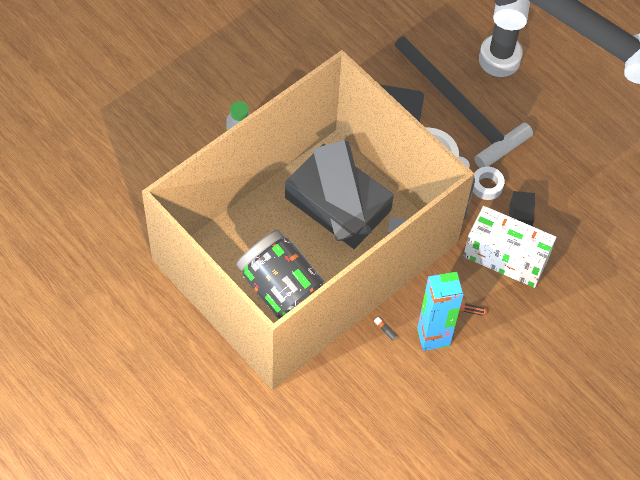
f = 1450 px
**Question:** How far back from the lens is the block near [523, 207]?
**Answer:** 7.7 feet.

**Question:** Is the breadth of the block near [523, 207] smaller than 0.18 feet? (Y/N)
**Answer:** Y.

